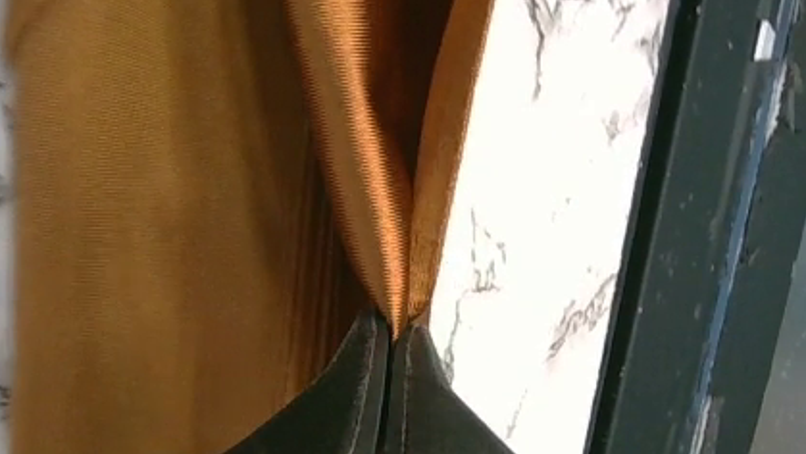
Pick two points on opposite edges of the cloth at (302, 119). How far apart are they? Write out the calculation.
Physical size ~ 8.5 cm
Opposite edges: (16, 119), (466, 119)
Apparent size = 466 - 16 = 450 px
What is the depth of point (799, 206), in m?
0.360
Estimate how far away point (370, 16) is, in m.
0.149
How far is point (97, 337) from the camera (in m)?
0.157
